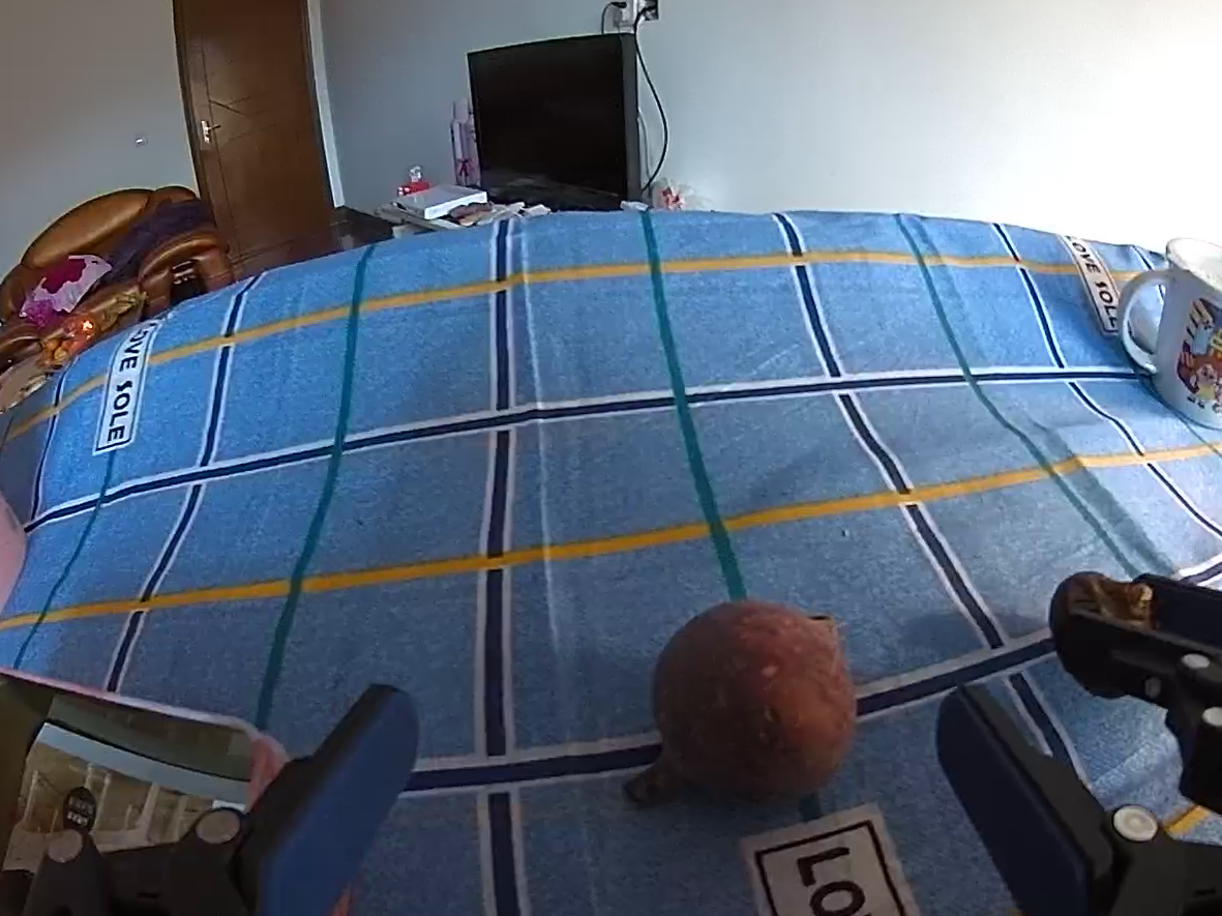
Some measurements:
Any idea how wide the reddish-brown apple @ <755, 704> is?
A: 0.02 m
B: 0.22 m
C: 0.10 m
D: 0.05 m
D

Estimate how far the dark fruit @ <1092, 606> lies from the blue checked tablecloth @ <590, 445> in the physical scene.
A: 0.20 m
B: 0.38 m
A

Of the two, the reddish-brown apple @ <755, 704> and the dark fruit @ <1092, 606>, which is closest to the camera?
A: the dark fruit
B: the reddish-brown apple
B

